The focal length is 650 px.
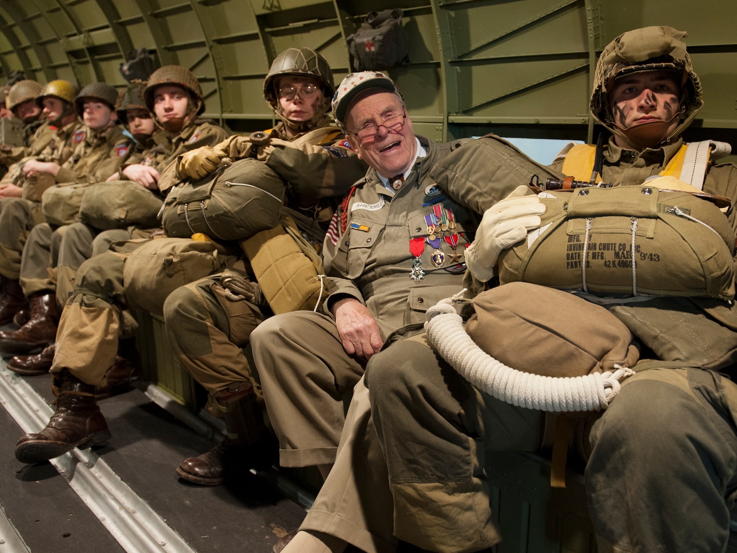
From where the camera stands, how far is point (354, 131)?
245 cm

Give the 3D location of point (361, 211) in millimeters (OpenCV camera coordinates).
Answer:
(-28, -246, 2448)

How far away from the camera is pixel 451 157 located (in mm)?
2245

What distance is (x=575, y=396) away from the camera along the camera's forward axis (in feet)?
4.61

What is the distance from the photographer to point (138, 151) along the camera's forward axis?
15.5 ft

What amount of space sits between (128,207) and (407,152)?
77.8 inches

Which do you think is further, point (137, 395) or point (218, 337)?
point (137, 395)

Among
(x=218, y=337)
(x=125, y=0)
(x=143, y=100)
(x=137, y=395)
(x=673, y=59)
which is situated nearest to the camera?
(x=673, y=59)

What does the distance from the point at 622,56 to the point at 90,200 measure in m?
2.91

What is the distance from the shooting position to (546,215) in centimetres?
164

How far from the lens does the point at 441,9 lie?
3.71 metres

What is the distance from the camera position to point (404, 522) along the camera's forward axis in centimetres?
161

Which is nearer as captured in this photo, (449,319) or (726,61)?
(449,319)

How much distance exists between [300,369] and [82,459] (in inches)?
51.9

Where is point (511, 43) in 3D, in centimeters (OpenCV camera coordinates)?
(77, -126, 355)

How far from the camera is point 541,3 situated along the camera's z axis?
3.33 metres

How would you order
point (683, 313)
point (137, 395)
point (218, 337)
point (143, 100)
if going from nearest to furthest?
point (683, 313)
point (218, 337)
point (137, 395)
point (143, 100)

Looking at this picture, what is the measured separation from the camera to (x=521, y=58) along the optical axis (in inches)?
140

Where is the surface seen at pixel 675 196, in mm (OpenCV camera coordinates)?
(715, -187, 1547)

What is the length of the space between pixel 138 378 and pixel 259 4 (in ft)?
9.69

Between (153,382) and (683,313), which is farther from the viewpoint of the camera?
(153,382)

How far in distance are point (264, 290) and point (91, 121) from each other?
3.31m

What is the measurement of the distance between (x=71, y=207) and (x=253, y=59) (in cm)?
217
